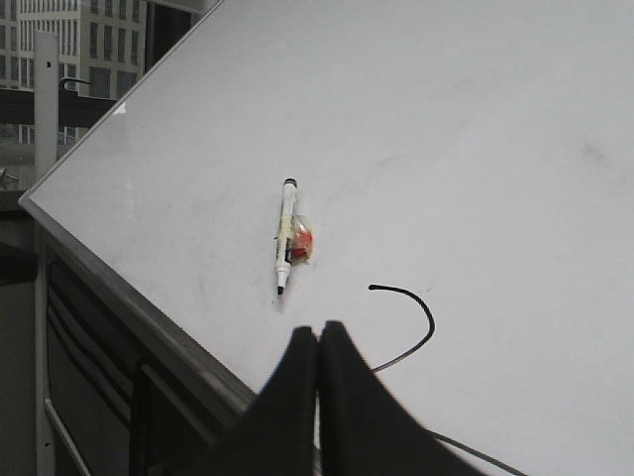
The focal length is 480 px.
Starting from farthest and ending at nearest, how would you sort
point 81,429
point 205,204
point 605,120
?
point 81,429 > point 205,204 > point 605,120

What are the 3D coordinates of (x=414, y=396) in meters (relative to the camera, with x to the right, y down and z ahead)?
(0.065, 0.117, 0.339)

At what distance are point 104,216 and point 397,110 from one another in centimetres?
44.6

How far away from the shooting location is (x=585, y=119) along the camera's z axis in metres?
0.405

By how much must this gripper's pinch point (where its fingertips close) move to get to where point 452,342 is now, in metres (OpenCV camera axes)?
(0.093, 0.050, 0.231)

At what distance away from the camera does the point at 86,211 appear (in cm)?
73.7

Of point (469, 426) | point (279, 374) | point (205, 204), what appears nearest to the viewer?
point (279, 374)

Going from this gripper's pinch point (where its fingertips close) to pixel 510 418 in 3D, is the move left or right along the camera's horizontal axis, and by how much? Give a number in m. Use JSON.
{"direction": "right", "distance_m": 0.117}

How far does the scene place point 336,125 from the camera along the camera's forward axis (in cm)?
56.8

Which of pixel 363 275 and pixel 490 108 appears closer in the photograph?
pixel 363 275

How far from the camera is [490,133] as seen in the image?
445 millimetres

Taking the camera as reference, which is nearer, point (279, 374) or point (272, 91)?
point (279, 374)

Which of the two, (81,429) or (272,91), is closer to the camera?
(272,91)

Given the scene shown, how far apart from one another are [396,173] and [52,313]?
0.747 m

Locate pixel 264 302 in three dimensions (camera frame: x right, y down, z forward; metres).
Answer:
(-0.053, 0.070, 0.454)

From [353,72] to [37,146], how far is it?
0.620 meters

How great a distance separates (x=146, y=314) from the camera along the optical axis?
520 mm

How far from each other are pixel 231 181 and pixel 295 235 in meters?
0.176

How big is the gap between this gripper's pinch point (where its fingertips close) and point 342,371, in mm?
29

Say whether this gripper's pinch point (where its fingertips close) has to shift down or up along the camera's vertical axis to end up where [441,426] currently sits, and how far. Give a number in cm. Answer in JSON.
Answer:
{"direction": "down", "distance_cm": 9.8}

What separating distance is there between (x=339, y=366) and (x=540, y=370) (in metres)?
0.267

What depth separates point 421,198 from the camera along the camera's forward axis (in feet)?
1.442

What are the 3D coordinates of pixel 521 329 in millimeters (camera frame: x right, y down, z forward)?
(136, 69, 331)

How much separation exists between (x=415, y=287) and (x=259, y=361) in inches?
5.82

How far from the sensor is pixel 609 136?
15.15 inches

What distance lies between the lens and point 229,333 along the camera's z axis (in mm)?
450

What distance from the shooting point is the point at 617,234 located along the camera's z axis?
33.8 cm
